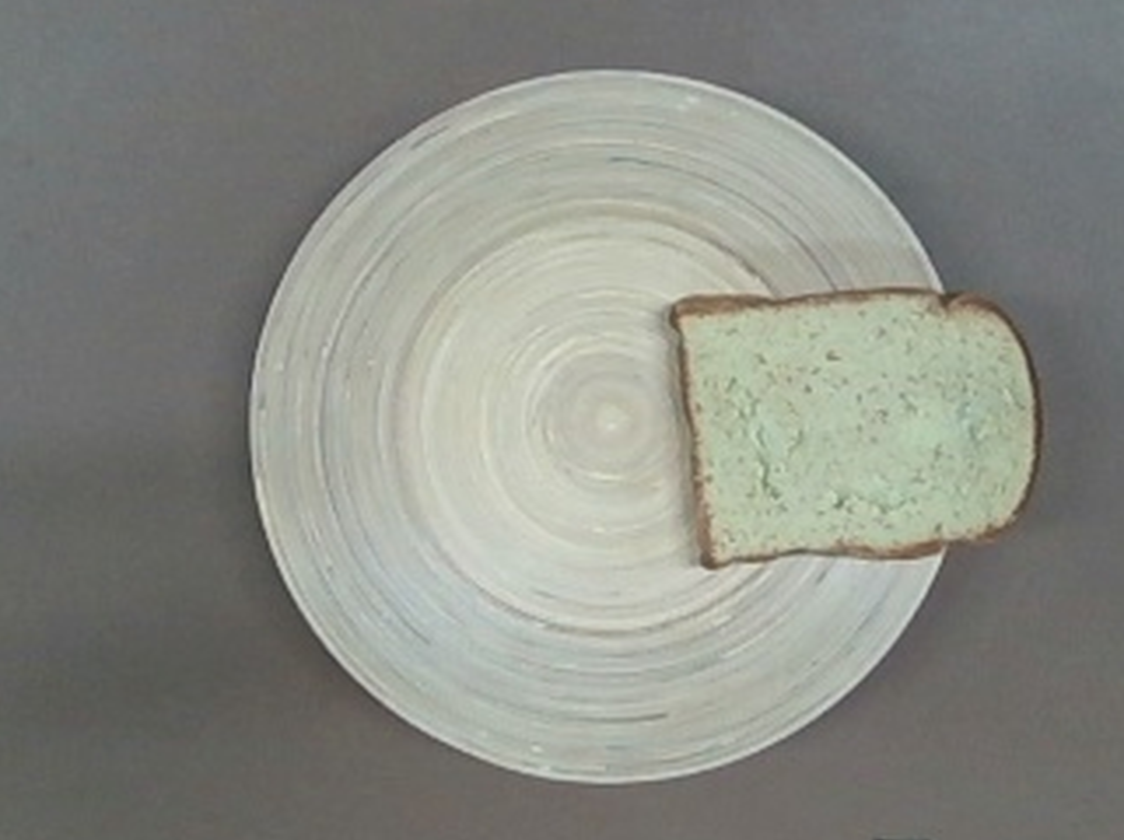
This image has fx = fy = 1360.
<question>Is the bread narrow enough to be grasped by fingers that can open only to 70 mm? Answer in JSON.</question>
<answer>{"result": false}</answer>
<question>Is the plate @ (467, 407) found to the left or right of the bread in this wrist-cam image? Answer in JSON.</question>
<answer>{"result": "left"}</answer>
